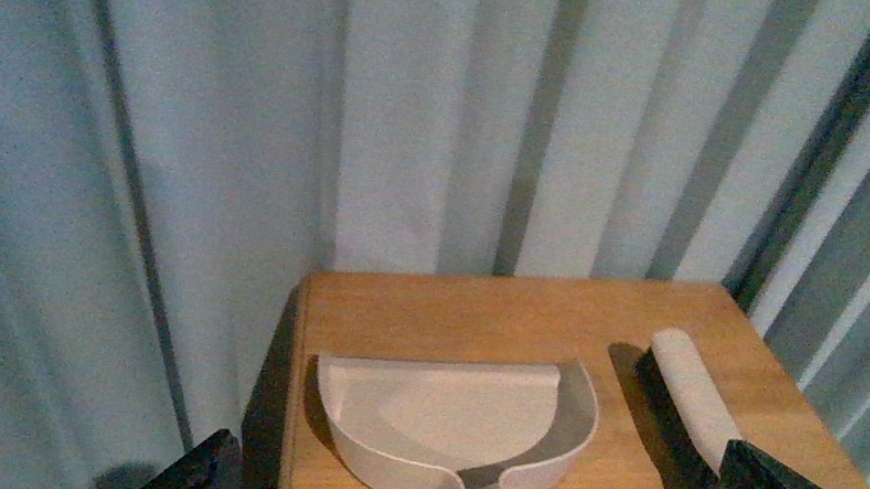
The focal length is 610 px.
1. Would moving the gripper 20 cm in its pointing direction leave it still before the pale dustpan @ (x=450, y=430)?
Yes.
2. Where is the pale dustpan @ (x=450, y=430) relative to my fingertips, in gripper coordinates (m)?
Right by 0.012 m / down by 0.258 m / forward by 0.322 m.
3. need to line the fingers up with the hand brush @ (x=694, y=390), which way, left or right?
Right.
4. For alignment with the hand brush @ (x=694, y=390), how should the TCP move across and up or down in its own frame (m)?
Right by 0.205 m / down by 0.213 m.
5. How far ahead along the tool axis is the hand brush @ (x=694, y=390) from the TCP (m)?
0.315 m.
